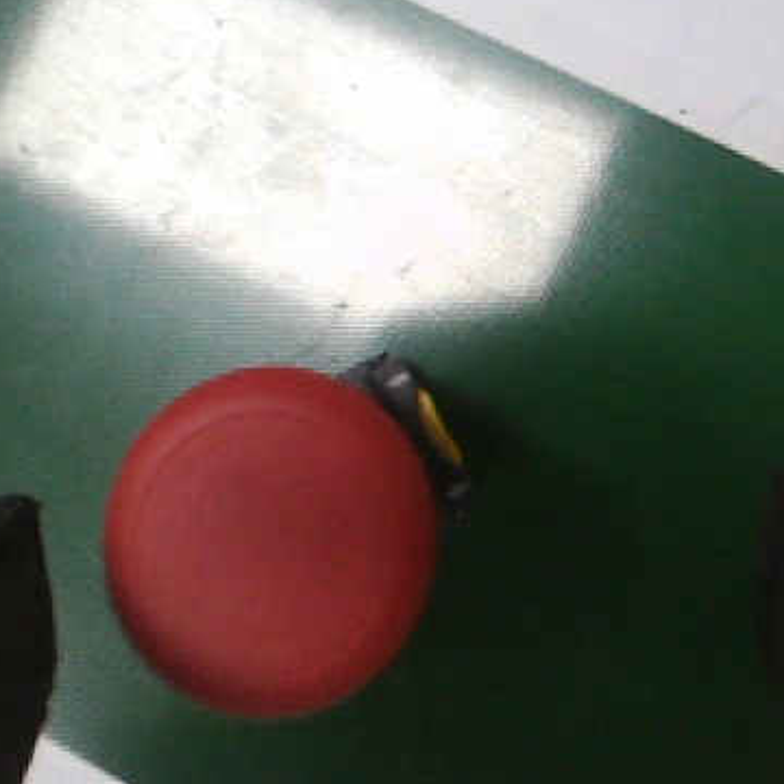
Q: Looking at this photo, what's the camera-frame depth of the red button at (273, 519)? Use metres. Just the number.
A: 0.11
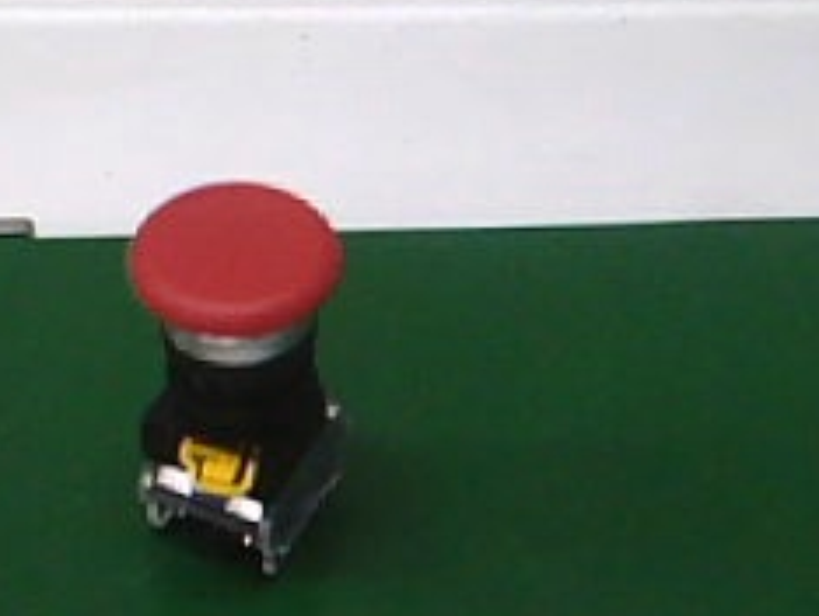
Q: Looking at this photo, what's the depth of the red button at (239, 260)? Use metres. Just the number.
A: 0.32
